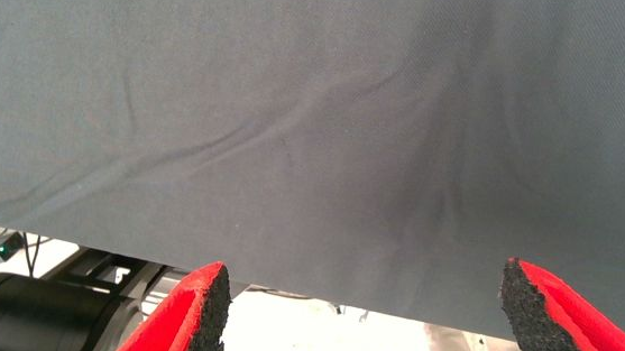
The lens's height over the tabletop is 0.19 m.
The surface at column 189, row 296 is 0.13 m above the tabletop.
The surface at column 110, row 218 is 0.00 m above the tabletop.
